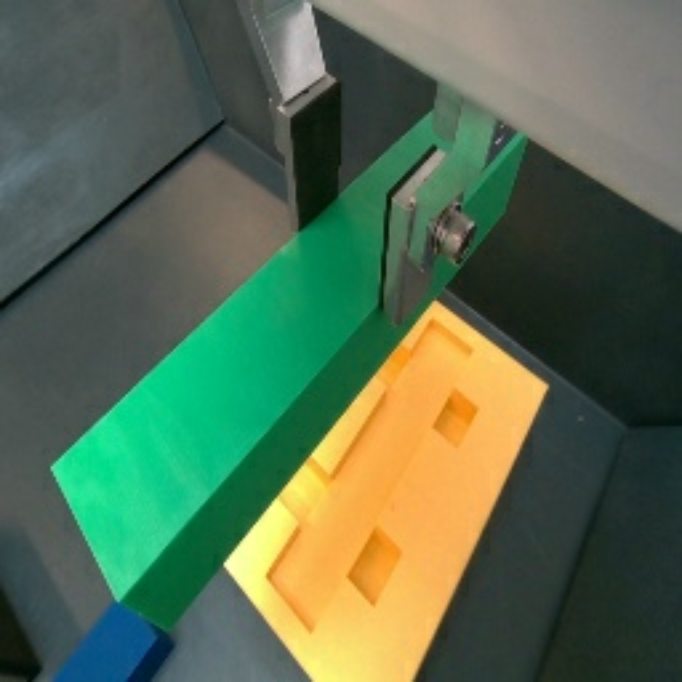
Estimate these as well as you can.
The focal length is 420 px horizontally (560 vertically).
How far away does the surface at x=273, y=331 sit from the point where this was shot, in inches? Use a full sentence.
The estimated depth of the surface at x=273, y=331 from the camera is 5.1 inches.
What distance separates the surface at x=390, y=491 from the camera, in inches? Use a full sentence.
From the lens, the surface at x=390, y=491 is about 11.8 inches away.
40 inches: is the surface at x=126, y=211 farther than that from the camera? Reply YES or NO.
NO.
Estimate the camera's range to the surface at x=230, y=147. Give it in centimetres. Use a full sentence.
In this image, the depth of the surface at x=230, y=147 is roughly 54.0 centimetres.
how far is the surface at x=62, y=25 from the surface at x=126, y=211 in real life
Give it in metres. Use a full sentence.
The surface at x=62, y=25 lies at a distance from the surface at x=126, y=211 of about 0.164 metres.
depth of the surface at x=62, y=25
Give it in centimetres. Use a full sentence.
The camera is separated from the surface at x=62, y=25 by 46.2 centimetres.
